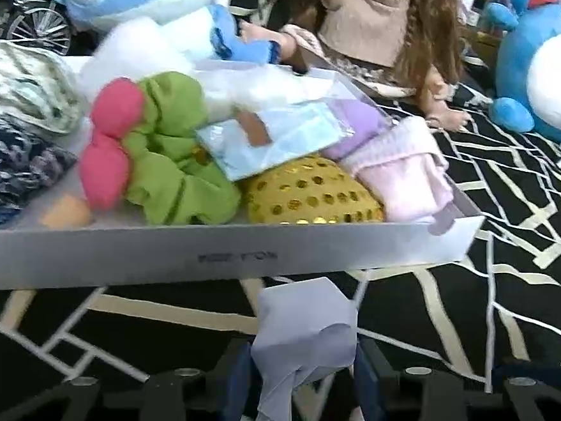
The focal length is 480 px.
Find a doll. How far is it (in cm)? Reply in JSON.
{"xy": [391, 18], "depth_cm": 45.4}
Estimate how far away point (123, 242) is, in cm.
19.3
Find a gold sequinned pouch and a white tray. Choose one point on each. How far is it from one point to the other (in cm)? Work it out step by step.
Gold sequinned pouch: at (311, 200), depth ≈ 24.8 cm
White tray: at (193, 258), depth ≈ 21.3 cm
Gap across the image ≈ 6.1 cm
Depth gap = 24.8 - 21.3 = 3.5 cm
Total distance = √(gap across the image² + depth gap²) = √(6.1² + 3.5²) = 7.0 cm
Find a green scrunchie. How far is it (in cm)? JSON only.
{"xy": [175, 165], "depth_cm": 23.8}
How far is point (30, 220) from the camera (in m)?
0.215
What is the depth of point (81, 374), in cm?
16.8
